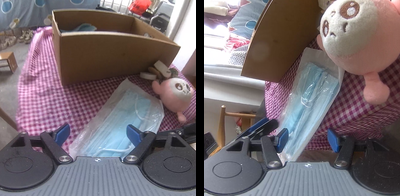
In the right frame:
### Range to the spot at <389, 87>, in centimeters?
9.1 cm

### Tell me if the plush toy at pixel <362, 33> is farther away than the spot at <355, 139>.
no

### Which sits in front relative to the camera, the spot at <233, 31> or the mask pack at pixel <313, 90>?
the mask pack at pixel <313, 90>

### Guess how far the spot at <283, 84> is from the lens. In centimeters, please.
29.4 cm

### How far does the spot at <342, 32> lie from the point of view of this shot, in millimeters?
73 mm

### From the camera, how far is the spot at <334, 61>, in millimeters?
104 mm

